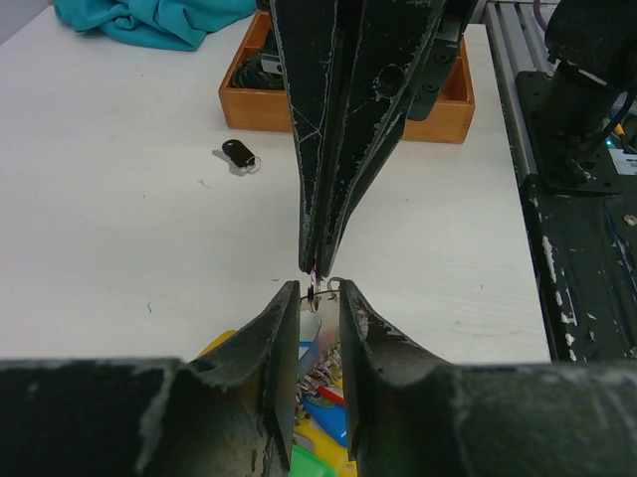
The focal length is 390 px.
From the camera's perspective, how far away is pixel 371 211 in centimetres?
36.1

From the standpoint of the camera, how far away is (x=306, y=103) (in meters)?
0.12

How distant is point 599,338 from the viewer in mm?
282

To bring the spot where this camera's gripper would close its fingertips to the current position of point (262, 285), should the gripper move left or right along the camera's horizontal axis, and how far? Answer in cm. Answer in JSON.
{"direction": "left", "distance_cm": 4.8}

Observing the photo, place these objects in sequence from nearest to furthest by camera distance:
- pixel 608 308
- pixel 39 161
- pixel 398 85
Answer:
pixel 398 85
pixel 608 308
pixel 39 161

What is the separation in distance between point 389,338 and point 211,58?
0.54 m

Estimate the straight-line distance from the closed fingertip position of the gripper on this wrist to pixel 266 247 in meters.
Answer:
0.20

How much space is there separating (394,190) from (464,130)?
10.2cm

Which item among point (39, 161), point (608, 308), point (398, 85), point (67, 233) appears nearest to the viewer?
point (398, 85)

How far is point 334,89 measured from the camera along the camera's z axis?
119 millimetres

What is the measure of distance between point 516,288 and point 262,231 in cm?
21.9

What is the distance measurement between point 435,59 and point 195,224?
0.901 feet

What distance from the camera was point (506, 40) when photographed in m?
0.55

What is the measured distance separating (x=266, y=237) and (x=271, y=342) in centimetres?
26.3

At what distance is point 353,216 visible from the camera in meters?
0.36

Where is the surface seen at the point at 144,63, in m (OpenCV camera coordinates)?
(-0.244, -0.237, 0.522)

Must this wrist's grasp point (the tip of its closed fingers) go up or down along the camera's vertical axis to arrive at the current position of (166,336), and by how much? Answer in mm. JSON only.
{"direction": "down", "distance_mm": 56}

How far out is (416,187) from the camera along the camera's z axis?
0.38 m

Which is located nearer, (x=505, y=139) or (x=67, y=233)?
(x=67, y=233)

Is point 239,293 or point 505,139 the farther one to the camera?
point 505,139

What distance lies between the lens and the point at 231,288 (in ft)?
1.04

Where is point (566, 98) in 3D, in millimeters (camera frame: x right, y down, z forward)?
(233, -134, 369)

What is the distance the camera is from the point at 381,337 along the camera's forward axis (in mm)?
90

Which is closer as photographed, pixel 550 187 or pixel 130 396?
pixel 130 396

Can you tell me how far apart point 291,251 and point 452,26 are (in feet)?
0.76

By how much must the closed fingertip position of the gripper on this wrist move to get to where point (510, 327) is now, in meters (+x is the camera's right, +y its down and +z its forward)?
(0.142, 0.049, 0.142)

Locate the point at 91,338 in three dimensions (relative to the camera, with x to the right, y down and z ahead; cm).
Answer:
(-17.8, 7.7, 29.4)
